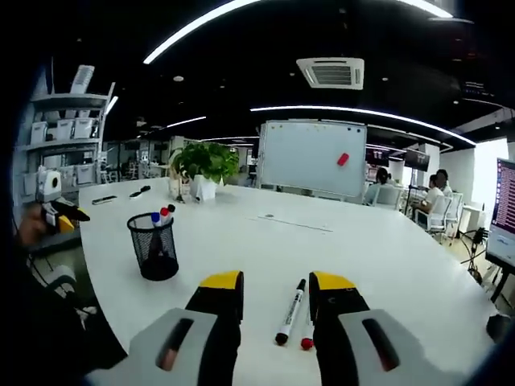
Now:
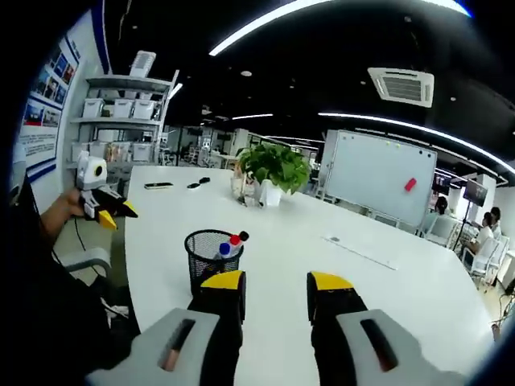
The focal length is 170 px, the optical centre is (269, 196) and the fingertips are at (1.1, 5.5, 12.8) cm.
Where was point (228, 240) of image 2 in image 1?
[159, 212]
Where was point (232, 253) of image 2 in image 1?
[163, 222]
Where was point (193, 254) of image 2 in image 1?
[134, 230]
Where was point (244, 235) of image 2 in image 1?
[171, 207]
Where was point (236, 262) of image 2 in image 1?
[170, 232]
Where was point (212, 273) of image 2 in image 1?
[157, 252]
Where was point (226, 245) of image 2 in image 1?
[157, 214]
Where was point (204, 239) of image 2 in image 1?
[143, 221]
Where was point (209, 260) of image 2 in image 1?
[148, 231]
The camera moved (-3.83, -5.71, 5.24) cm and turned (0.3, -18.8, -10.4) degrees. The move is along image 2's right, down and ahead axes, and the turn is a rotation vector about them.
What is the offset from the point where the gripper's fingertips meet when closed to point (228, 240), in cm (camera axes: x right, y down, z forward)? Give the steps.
Match in image 1: (159, 212)
Lens distortion: large, but it has little effect on this depth
With the camera's turn undone = (159, 212) rotated by (-0.3, 18.8, 10.4) degrees = (225, 198)
Shift in y = 198 - 240 = -42 px
Pixels from centre = 198 - 196 = 2 px
Depth = (focal length · move down - pixels from centre · move ahead) / shift = (170 · (-5.71) - 2 · 5.24) / (-42) = (-970.7 - 10.48) / (-42) = -981.18 / (-42) = 23.4 cm
Right of the camera ≈ -5.9 cm
Down from the camera ≈ 6.3 cm
From the fingertips = (right, down, depth) - fingertips = (-5.9, 6.3, 23.4) - (1.1, 5.5, 12.8) = (-7.0, 0.8, 10.6) cm
Between the fingers? no
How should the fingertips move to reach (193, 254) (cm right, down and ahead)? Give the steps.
Match in image 1: (134, 230)
Lens distortion: too large to triangulate
Estimated depth ≈ 19.3 cm
Right of the camera ≈ -9.8 cm
Down from the camera ≈ 7.5 cm
From the fingertips = (right, down, depth) - fingertips = (-9.8, 7.5, 19.3) - (1.1, 5.5, 12.8) = (-10.9, 2.0, 6.5) cm
Between the fingers? no
